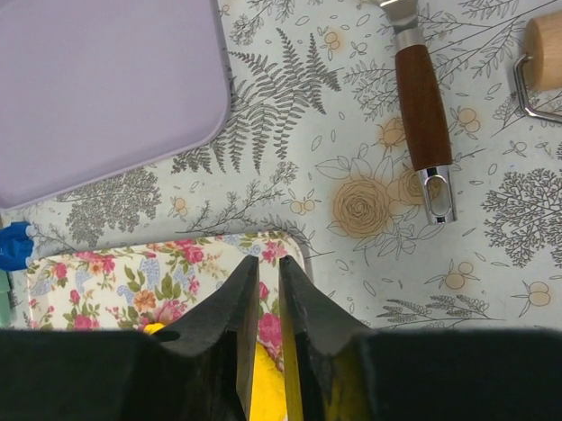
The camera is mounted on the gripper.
Q: Find out if the spot at (169, 117) is farther than 5.9 in from the camera
Reply YES or NO.
A: YES
Q: How far into the scene is the spot at (362, 214), counting from the camera (inches)?
A: 10.9 in
Q: How much distance separates the camera from the spot at (326, 318) (inches)?
A: 3.4 in
Q: Need depth of the spot at (398, 192) from the camera. Answer in inches.
A: 10.5 in
Q: Tell me the distance between the camera and the spot at (475, 158). Answer in inches.
A: 9.8 in
Q: How far is the spot at (492, 309) from where the picture was taken (inches)?
A: 9.8 in
